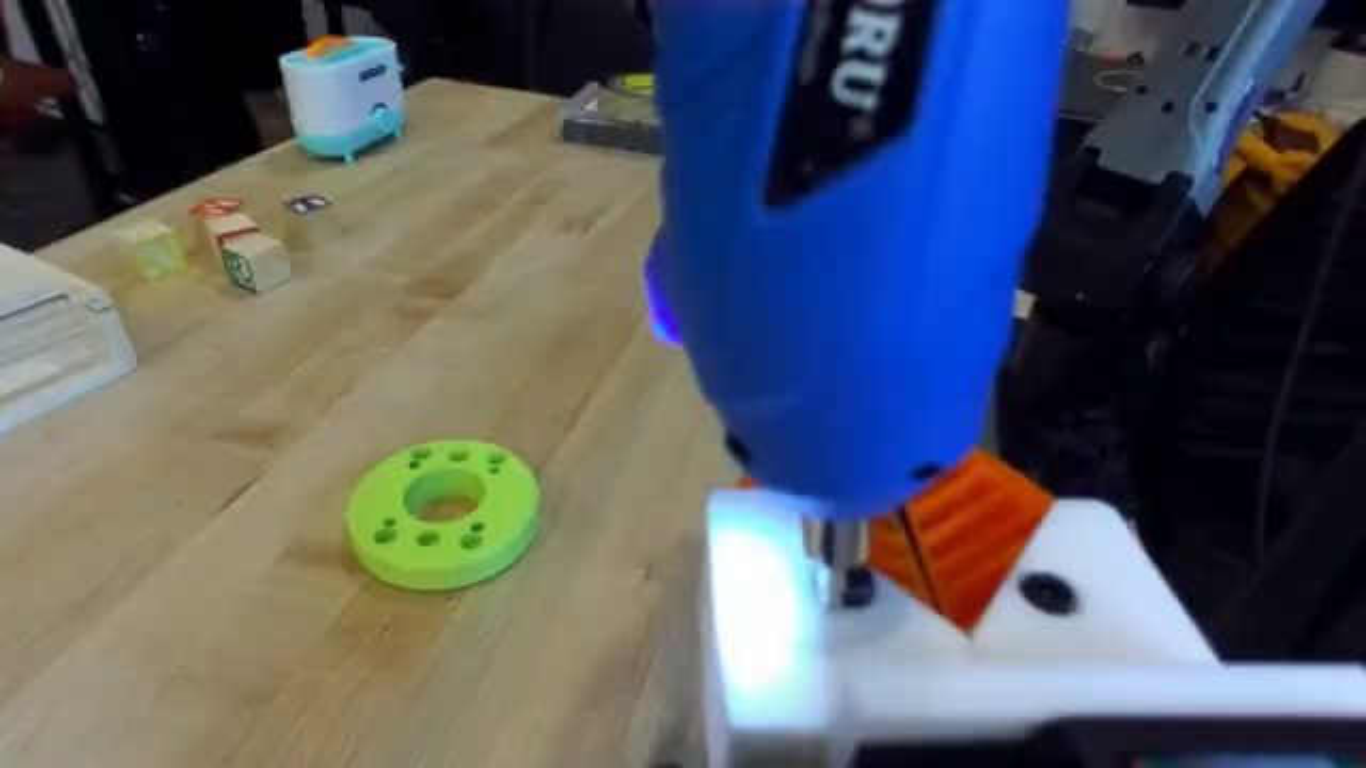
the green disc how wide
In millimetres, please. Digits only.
86
